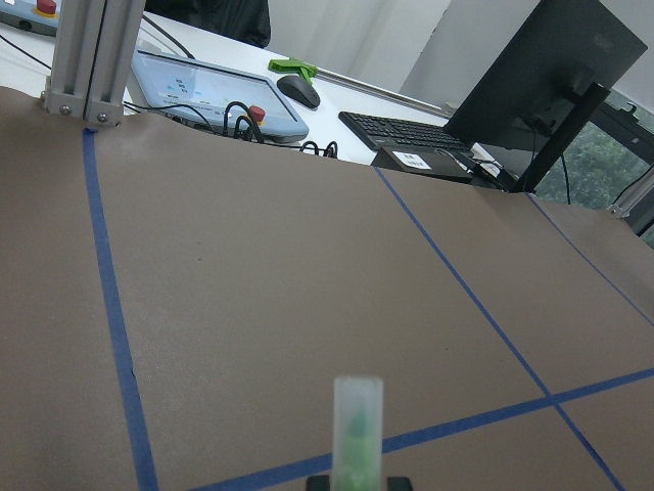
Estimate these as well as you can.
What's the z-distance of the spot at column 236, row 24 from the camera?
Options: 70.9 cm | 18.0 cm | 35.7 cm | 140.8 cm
140.8 cm
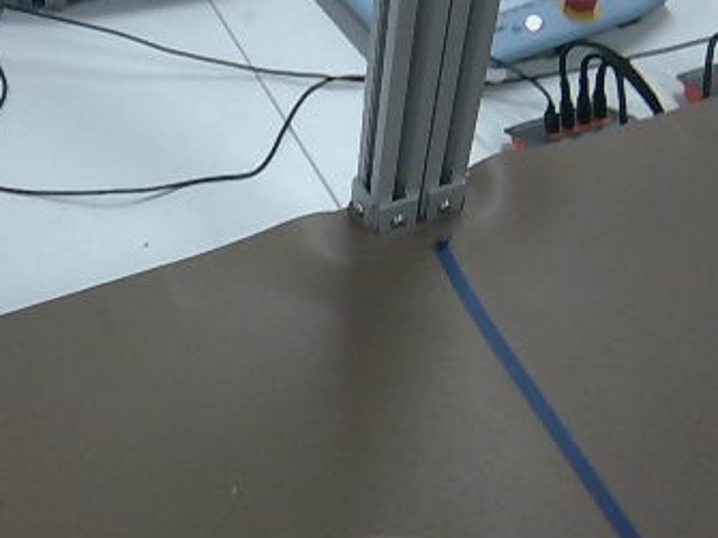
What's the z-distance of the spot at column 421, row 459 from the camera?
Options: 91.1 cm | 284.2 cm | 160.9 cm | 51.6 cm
51.6 cm
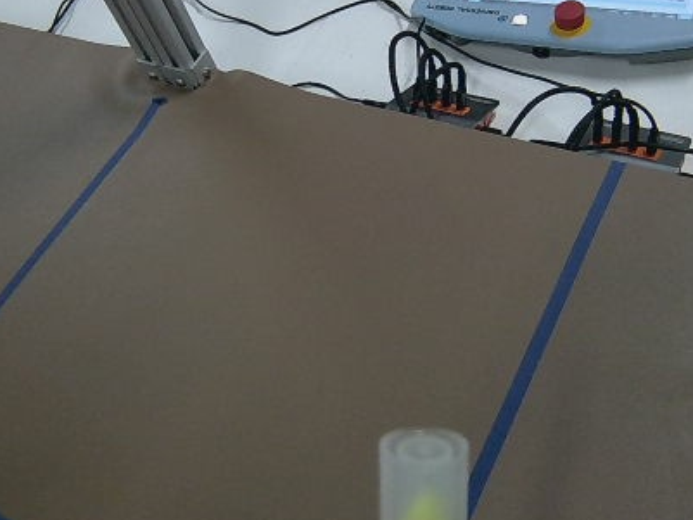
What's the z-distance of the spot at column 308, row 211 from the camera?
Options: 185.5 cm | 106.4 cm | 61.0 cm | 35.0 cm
61.0 cm
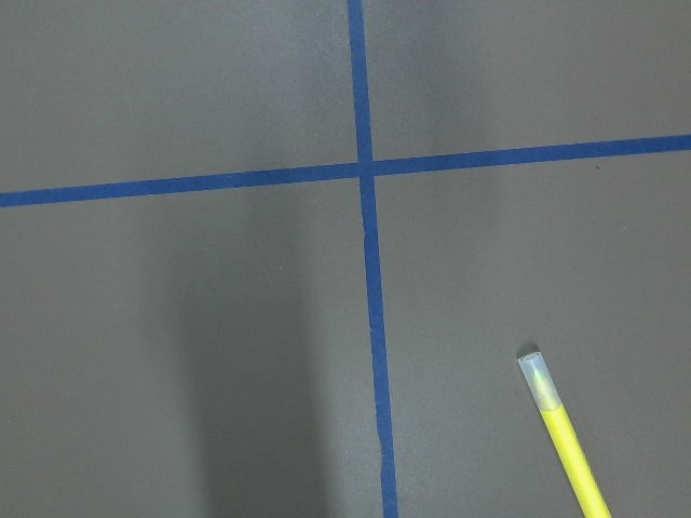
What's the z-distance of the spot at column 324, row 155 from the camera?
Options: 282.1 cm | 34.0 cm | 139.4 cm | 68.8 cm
34.0 cm
